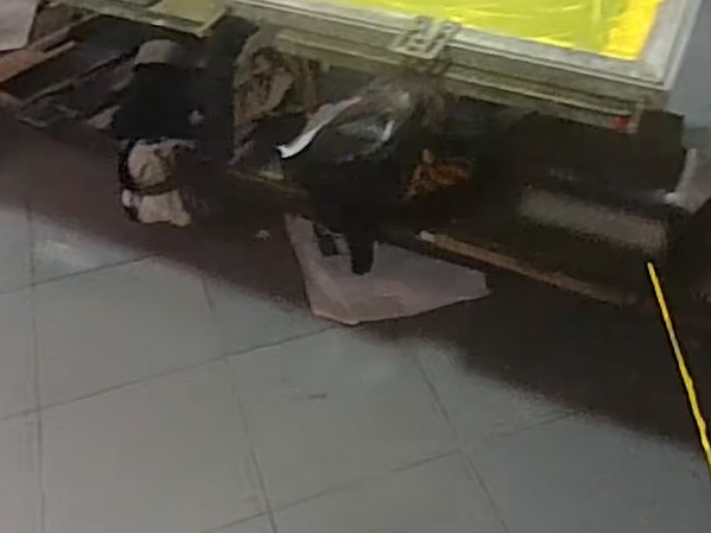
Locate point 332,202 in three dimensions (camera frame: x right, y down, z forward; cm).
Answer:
(-5.4, -15.4, 180.5)

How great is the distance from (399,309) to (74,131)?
0.92 m

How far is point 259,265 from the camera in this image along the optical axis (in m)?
1.97

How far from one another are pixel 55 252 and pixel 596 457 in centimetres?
144.8

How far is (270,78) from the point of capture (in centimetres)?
186.5

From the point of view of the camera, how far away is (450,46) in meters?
0.80

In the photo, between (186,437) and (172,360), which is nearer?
(186,437)

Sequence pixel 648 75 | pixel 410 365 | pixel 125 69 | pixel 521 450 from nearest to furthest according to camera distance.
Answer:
pixel 648 75 → pixel 521 450 → pixel 410 365 → pixel 125 69

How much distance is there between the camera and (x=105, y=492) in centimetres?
152.8

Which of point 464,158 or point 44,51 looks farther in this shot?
point 44,51

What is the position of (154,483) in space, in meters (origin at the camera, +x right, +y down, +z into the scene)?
(-0.409, 0.442, 1.561)

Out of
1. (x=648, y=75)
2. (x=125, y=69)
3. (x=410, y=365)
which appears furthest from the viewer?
(x=125, y=69)

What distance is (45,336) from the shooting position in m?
1.87

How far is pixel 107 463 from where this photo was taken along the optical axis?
5.095ft

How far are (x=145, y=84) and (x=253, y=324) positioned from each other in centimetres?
63.9

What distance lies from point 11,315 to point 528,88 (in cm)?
156.9

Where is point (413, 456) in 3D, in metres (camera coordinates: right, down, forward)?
(0.118, 0.385, 1.547)

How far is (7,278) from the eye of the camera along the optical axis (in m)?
1.97

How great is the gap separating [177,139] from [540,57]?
50.09 inches

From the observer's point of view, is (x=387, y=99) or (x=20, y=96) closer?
(x=387, y=99)

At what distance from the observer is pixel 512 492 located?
1465 mm

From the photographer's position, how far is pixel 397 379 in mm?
1618

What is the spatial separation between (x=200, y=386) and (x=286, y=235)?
46.2cm
